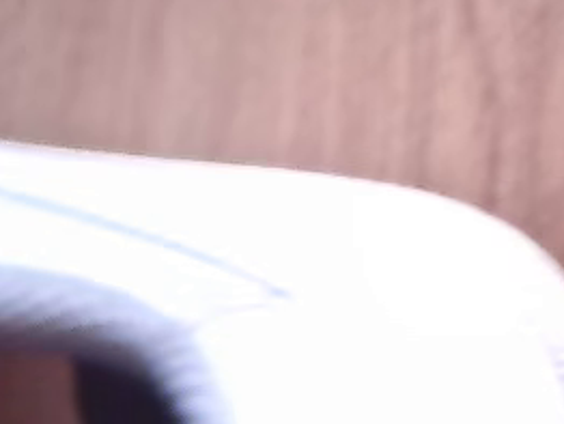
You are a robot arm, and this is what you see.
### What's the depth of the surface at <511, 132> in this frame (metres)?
0.164 m

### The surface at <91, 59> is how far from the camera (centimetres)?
18.6 cm

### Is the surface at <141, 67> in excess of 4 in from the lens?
yes

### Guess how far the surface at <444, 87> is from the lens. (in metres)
0.167 m

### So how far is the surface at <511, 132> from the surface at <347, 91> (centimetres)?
3.0 cm

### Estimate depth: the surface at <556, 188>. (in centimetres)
16.2 cm

